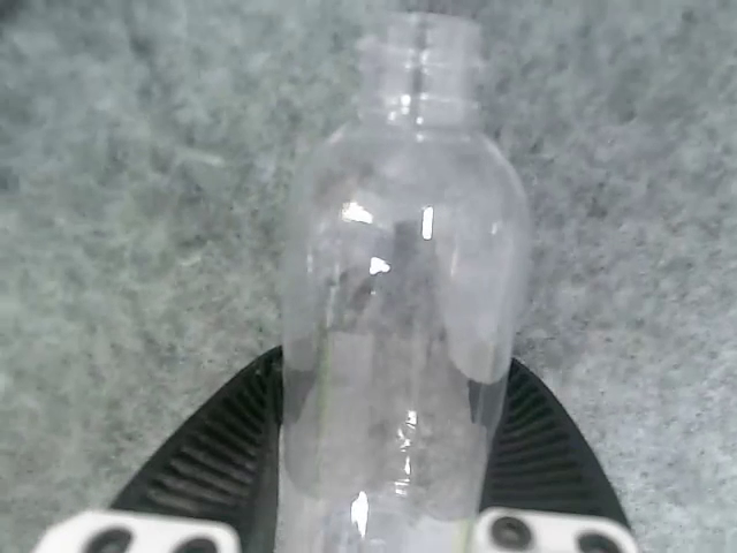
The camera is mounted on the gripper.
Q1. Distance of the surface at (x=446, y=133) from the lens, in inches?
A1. ~4.0 in

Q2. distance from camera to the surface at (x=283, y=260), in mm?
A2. ~111 mm

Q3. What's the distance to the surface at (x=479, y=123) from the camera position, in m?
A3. ~0.102 m

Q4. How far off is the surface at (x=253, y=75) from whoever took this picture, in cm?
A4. ~9.9 cm

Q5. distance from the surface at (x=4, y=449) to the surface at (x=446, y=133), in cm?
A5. ~12.6 cm

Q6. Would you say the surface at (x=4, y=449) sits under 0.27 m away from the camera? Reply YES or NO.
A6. YES

